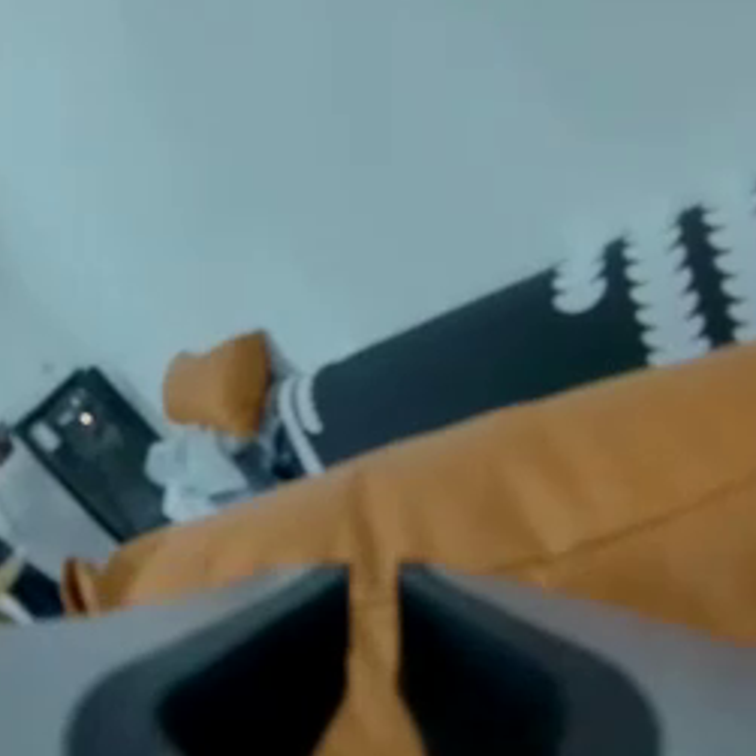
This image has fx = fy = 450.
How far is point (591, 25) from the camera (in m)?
0.271
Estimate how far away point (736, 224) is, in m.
0.254
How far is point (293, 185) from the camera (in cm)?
53.3
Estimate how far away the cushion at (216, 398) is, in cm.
78.5
